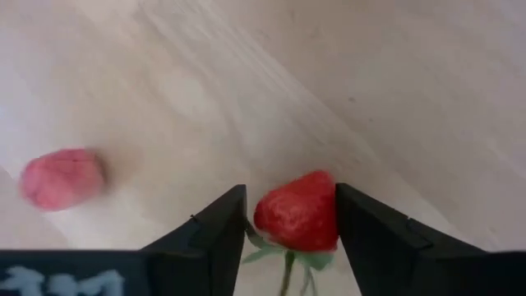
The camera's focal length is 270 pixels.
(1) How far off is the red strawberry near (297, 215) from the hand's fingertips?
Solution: 15 millimetres
